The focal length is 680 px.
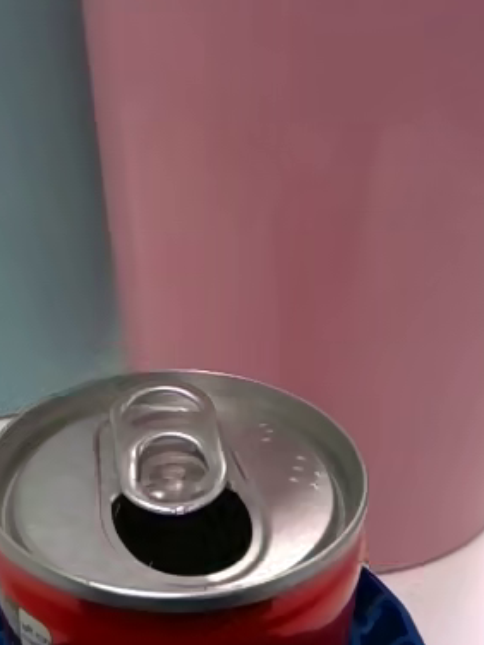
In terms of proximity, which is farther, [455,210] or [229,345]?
[229,345]

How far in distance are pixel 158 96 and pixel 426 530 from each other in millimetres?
155

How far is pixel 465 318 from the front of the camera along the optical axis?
0.595ft

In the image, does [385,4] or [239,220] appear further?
[239,220]

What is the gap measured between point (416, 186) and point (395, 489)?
0.306ft

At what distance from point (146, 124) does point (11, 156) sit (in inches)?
3.99

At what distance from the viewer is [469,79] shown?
0.496 feet

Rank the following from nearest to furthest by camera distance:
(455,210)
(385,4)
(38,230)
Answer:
(385,4) < (455,210) < (38,230)

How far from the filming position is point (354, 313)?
17.5 cm

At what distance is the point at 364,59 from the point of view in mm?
147

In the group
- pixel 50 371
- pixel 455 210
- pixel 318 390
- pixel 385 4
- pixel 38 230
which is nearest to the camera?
pixel 385 4

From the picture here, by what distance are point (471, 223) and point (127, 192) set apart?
92mm

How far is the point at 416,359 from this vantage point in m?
0.183

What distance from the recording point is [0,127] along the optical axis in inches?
9.65

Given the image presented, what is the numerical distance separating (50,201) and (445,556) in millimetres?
197

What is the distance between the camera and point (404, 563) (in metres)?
0.224

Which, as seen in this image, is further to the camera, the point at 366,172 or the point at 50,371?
the point at 50,371

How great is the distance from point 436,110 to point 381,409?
0.079m

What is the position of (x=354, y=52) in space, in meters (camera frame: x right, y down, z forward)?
(0.023, -0.057, 0.146)

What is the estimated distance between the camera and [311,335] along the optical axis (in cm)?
17.9

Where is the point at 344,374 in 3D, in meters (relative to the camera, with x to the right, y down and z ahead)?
(0.027, 0.014, 0.184)

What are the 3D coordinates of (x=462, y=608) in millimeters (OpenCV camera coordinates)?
(68, 89, 213)

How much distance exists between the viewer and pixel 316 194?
0.162 m
